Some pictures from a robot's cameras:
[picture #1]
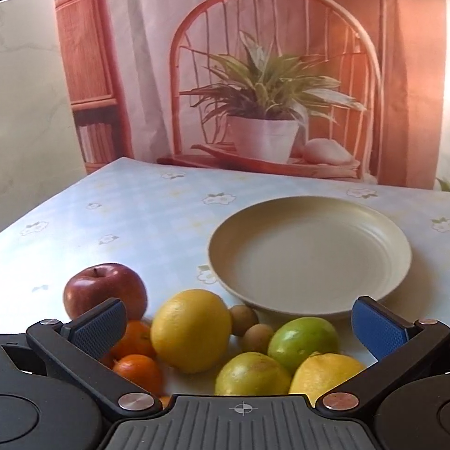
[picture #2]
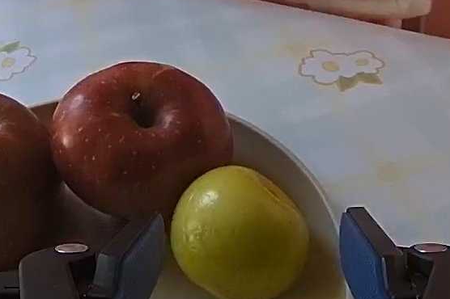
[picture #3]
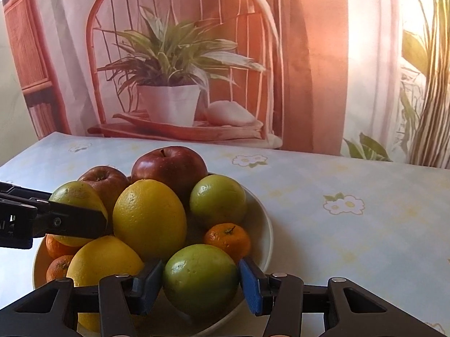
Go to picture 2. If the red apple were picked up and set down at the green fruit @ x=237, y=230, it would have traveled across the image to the right.
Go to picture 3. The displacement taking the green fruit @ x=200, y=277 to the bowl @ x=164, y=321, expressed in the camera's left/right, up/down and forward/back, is 2.3 cm left, 4.0 cm down and 3.3 cm forward.
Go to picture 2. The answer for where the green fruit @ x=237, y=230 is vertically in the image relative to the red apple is down.
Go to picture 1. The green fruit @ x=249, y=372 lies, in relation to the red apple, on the right side of it in the image.
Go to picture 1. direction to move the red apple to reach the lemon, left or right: right
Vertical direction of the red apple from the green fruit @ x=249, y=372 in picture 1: up
